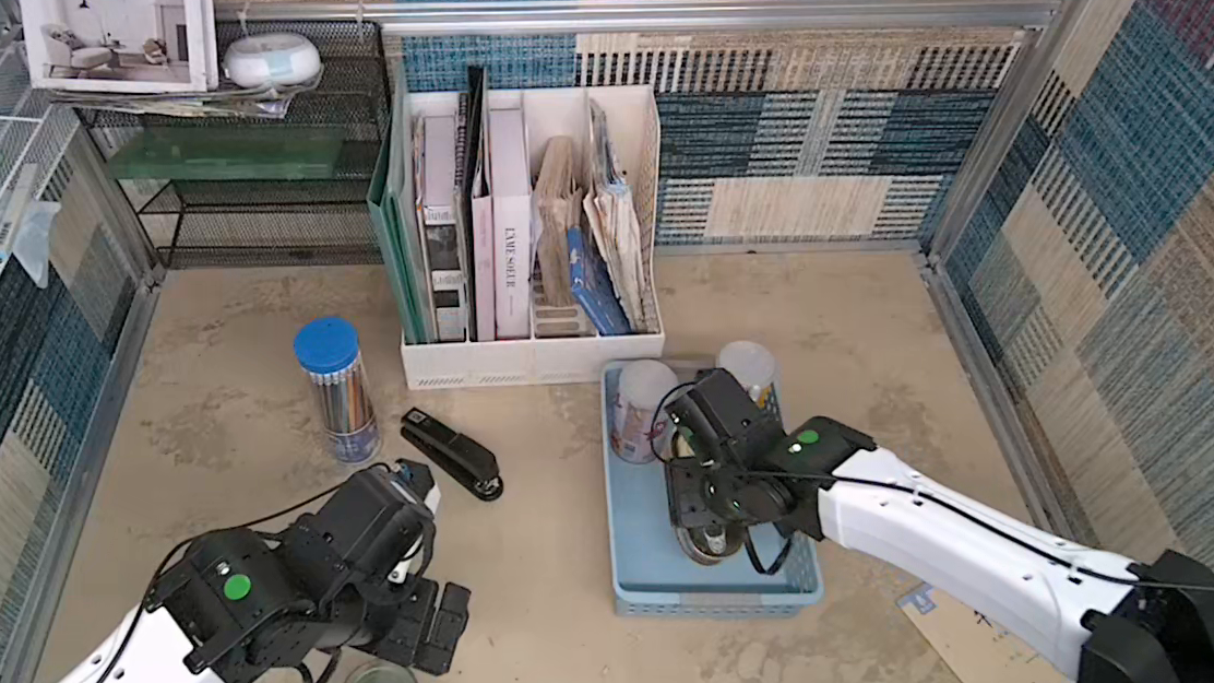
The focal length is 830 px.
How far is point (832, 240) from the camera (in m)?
1.271
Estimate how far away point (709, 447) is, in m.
0.686
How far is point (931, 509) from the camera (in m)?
0.536
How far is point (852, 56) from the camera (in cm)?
103.6
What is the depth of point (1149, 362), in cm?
86.7
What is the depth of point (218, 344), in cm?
114.0
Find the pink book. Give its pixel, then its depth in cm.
(504, 280), 101.3 cm
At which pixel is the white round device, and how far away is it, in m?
(277, 58), 0.871 m
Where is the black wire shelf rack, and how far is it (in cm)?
(248, 177), 97.0 cm
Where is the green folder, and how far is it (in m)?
(394, 192), 0.847 m
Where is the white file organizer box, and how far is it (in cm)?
(534, 222), 95.7 cm
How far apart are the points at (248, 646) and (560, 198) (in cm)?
68.0
